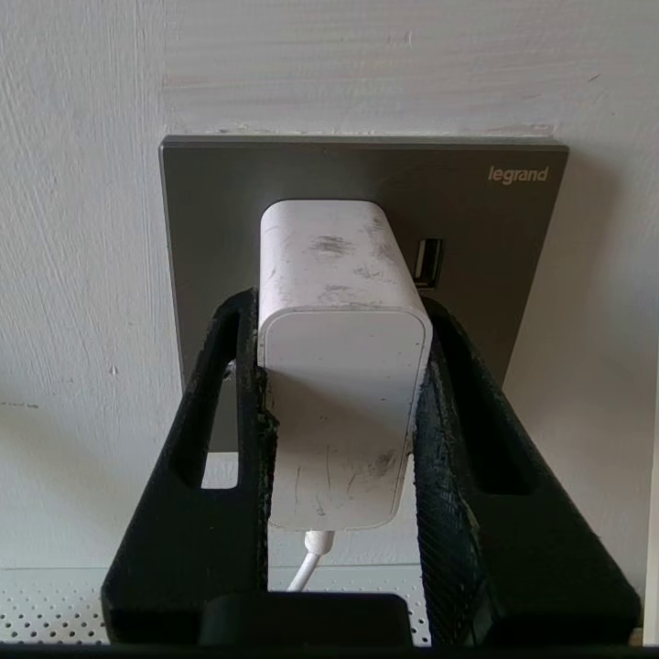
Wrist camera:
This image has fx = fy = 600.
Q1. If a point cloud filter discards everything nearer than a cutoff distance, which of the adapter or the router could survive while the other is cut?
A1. the router

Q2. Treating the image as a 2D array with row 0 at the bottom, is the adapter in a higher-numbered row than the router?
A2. yes

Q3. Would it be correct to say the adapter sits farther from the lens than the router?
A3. no

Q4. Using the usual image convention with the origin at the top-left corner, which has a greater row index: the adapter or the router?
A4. the router

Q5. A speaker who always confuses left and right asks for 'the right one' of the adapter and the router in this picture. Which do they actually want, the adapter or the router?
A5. the router

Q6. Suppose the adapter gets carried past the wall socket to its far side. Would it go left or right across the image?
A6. right

